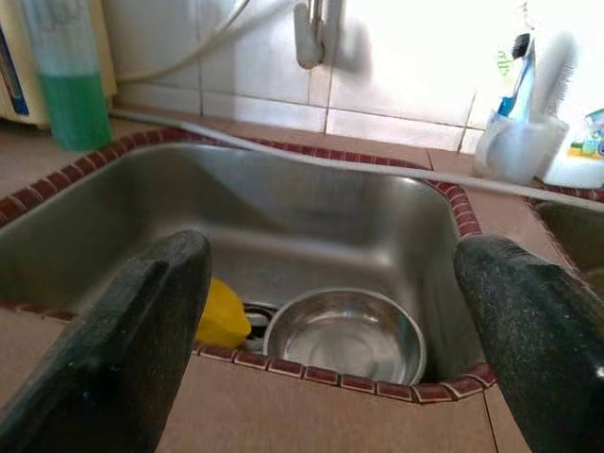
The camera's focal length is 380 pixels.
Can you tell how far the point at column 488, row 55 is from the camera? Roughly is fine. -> 483mm
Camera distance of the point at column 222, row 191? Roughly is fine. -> 535mm
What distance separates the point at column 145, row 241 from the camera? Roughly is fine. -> 526mm
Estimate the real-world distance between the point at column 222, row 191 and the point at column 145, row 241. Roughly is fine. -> 126mm
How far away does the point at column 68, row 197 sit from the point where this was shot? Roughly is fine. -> 391mm
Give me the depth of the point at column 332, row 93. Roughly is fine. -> 541mm
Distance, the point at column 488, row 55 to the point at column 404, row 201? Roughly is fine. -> 218mm
